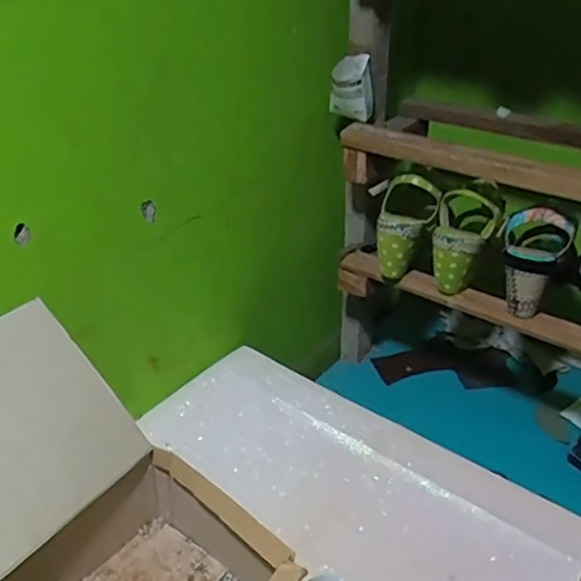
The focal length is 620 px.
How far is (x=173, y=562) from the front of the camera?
2.058 ft

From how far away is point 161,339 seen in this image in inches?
31.11

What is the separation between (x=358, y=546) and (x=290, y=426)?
7.01 inches

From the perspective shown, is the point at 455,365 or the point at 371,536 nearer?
the point at 371,536

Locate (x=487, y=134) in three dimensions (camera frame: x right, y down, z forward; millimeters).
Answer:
(283, -225, 890)

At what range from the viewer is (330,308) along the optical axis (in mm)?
1140

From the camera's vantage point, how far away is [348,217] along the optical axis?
0.990 m

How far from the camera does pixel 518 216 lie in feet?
2.516

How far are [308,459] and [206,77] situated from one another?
48.9cm

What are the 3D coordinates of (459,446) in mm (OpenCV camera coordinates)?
(262, 241, 958)

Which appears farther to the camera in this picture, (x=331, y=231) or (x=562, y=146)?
(x=331, y=231)

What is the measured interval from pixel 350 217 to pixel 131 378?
1.399 feet

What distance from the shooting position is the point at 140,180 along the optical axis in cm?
69.0

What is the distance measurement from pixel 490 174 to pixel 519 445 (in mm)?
429

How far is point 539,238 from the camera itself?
0.889 m

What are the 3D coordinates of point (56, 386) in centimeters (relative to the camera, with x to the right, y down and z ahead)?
(-22.3, 9.1, 58.7)

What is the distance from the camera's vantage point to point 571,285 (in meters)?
0.869

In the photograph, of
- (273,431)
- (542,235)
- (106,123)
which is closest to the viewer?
(106,123)

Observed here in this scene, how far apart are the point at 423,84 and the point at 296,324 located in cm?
48.3

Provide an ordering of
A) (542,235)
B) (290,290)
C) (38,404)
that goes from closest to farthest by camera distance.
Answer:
(38,404) → (542,235) → (290,290)

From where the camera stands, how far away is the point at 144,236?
720 millimetres

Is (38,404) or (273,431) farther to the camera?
(273,431)

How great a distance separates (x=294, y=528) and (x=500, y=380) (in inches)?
21.63
